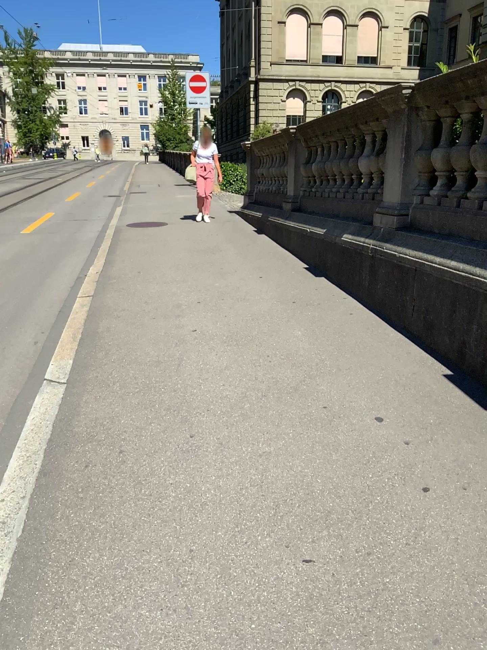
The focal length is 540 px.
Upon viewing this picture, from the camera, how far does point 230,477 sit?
7.54ft

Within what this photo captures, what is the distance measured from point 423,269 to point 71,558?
9.19 ft

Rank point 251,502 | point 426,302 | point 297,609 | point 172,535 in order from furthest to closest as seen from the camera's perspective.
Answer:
1. point 426,302
2. point 251,502
3. point 172,535
4. point 297,609

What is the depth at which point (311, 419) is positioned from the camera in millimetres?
2760

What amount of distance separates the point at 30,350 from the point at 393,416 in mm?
2640

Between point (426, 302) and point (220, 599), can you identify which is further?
point (426, 302)

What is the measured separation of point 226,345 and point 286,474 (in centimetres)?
154

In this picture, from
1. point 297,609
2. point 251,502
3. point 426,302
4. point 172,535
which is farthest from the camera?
point 426,302

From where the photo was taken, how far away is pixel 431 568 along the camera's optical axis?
1796 mm

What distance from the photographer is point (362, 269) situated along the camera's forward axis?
4738 mm

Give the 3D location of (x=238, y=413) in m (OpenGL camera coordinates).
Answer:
(-0.03, -0.47, -2.83)

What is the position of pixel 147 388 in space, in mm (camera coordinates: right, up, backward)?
(-565, -379, -3141)

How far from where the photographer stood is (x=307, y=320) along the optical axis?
420 centimetres

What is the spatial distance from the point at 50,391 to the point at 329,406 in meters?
1.93

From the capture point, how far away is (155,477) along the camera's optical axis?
91.0 inches

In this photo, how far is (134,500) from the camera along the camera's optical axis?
2.17 metres

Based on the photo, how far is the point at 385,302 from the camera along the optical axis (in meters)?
4.27

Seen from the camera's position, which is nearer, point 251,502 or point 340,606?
point 340,606

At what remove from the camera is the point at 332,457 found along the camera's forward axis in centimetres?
242

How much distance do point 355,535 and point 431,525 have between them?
0.96 feet

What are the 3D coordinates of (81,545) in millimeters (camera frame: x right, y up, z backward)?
(-583, -794, -1932)

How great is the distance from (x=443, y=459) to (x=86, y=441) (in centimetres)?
165

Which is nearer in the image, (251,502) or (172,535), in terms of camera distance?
(172,535)
